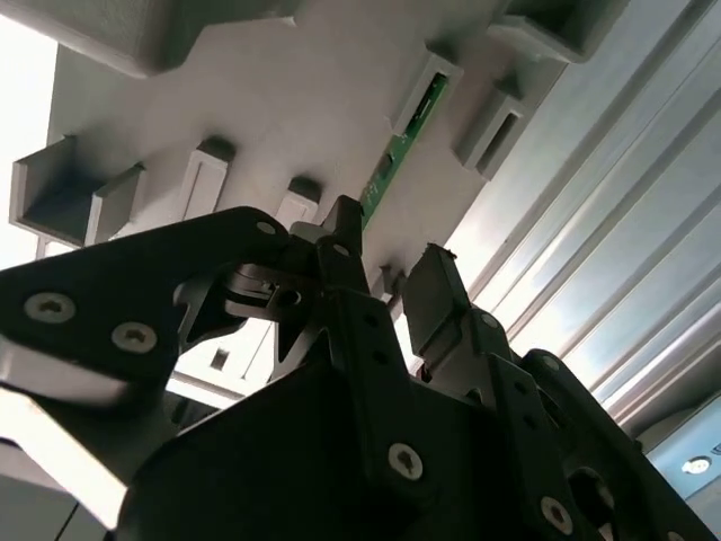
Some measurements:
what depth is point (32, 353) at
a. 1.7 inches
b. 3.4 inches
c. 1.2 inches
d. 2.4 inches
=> d. 2.4 inches
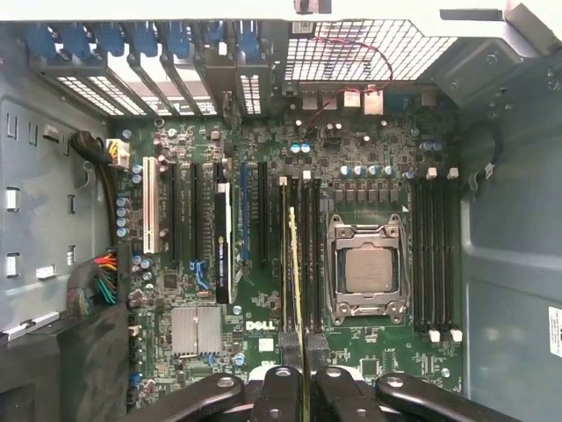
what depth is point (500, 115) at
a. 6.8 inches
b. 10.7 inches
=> b. 10.7 inches
